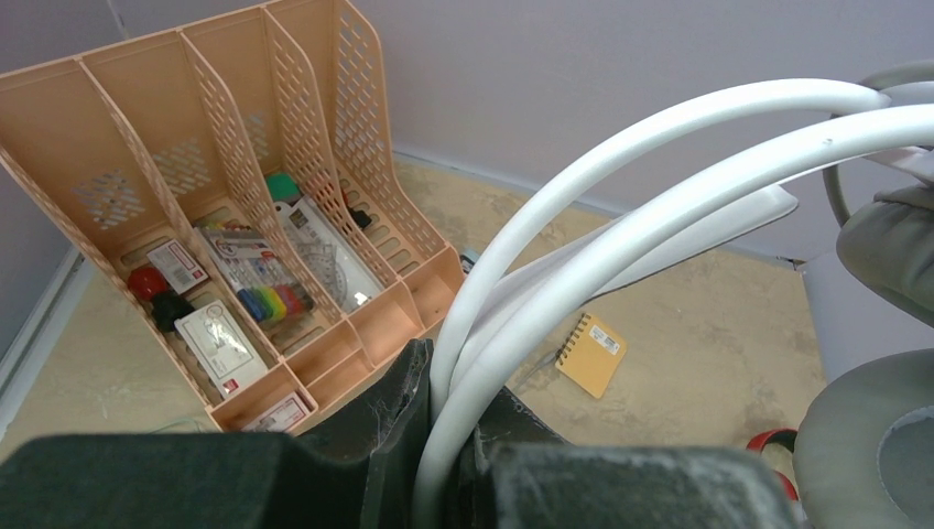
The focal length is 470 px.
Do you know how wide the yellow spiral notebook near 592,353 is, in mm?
My estimate is 84 millimetres.
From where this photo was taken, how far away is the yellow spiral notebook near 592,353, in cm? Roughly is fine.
I'd say 69 centimetres.
